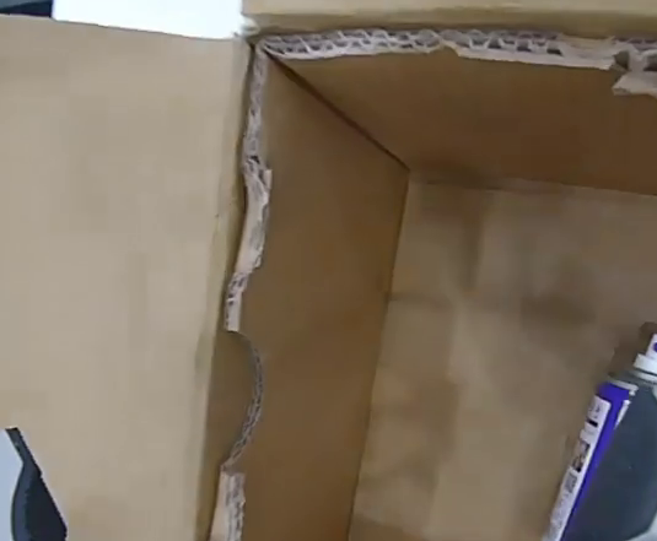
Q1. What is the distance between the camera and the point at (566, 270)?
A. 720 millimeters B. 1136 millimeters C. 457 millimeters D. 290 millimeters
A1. D. 290 millimeters

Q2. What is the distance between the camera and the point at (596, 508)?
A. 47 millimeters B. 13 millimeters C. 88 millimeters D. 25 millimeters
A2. C. 88 millimeters

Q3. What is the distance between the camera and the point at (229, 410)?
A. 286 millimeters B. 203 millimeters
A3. B. 203 millimeters

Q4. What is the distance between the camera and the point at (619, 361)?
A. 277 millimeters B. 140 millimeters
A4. A. 277 millimeters

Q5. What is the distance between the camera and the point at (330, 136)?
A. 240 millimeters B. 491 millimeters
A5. A. 240 millimeters

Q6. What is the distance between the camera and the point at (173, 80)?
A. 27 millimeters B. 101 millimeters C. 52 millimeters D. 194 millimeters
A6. D. 194 millimeters

